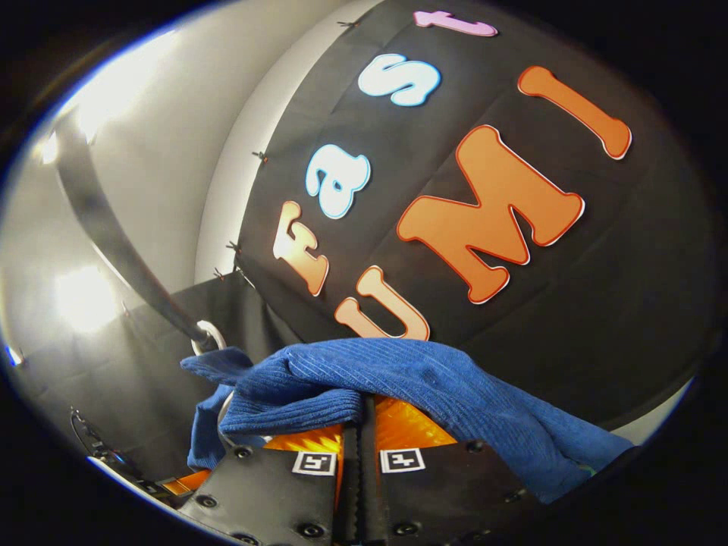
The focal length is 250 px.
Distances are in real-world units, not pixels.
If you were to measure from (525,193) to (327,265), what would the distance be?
0.636m

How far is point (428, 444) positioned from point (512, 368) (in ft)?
2.132

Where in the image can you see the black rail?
(117, 243)

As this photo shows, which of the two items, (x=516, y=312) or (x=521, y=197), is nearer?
(x=521, y=197)

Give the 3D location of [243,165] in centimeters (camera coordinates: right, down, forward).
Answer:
(-63.0, -64.9, 105.4)

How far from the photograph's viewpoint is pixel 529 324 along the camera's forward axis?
48.3 centimetres

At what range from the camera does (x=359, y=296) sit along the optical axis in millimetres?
761

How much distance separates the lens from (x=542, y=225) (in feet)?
1.322

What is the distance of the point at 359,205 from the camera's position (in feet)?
2.199

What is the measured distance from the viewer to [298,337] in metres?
0.952

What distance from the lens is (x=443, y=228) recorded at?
540 millimetres

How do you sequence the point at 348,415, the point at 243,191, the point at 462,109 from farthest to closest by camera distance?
the point at 243,191, the point at 462,109, the point at 348,415

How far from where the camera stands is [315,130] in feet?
2.267

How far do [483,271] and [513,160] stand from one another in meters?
0.296

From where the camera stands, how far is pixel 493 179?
1.428 ft

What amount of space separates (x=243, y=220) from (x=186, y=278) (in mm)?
908

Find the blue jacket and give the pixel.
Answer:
[412,379]

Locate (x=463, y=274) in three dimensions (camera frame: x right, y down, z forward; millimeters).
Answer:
(236, 2, 542)

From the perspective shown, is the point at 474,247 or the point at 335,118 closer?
the point at 474,247
